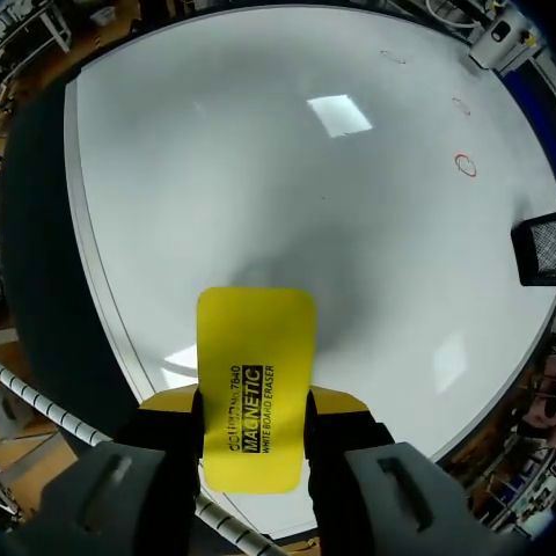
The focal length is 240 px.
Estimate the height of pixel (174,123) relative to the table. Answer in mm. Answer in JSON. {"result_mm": 0}
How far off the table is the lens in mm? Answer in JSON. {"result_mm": 152}
